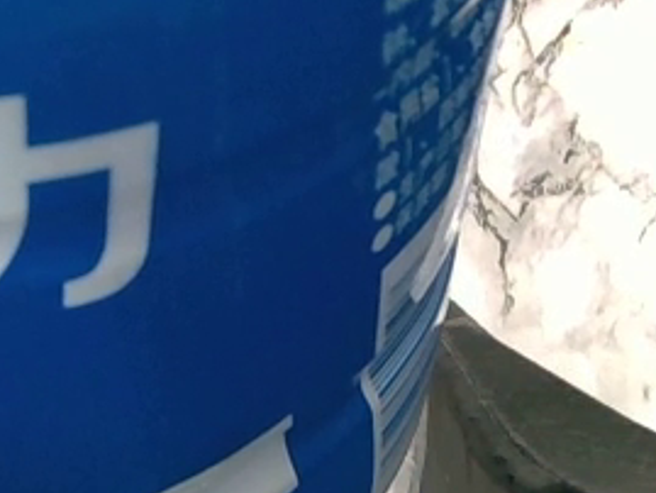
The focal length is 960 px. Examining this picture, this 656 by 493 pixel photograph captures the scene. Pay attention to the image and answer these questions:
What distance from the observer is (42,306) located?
56 millimetres

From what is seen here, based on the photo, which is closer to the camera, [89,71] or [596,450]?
[89,71]

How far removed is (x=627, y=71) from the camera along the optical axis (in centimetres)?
25.8

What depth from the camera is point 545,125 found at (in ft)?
0.84

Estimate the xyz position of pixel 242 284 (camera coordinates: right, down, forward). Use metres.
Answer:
(-0.005, 0.002, 0.061)

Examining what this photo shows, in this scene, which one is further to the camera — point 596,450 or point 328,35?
point 596,450

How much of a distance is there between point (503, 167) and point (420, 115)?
19.3 centimetres

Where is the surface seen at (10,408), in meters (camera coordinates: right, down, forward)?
(-0.020, 0.010, 0.061)

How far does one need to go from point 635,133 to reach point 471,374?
171mm

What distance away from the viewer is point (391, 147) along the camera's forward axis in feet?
0.21

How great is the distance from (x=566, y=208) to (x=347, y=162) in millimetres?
197

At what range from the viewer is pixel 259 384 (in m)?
0.07

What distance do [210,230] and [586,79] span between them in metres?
0.22

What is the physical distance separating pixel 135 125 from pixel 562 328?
20.2 centimetres

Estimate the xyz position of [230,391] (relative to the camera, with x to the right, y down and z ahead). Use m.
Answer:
(-0.007, 0.010, 0.066)

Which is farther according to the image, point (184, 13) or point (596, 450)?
point (596, 450)

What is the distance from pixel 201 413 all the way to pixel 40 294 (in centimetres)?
1.6

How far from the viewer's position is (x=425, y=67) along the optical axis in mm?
63

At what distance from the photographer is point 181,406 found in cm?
6.4

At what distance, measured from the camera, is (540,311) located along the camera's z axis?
241mm

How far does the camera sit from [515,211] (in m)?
0.25
